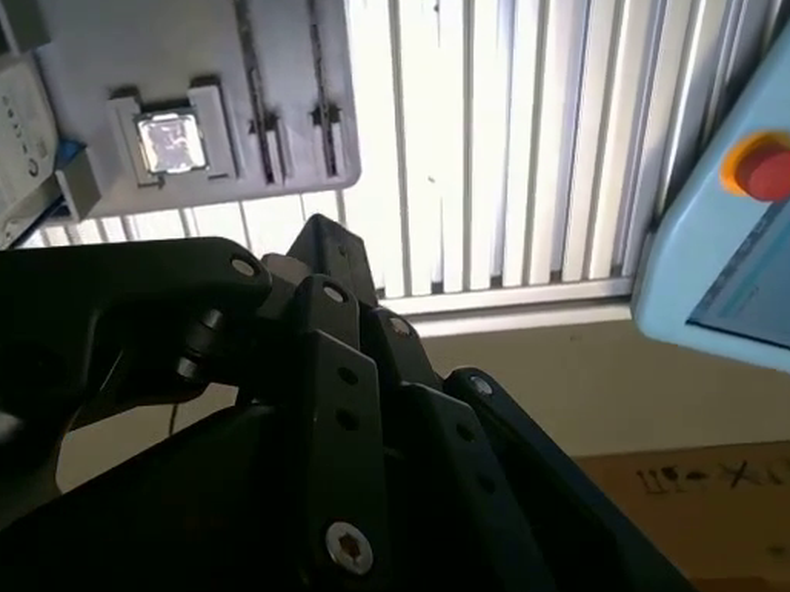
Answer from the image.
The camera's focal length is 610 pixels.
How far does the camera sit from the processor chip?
343 mm
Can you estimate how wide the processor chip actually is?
35 mm
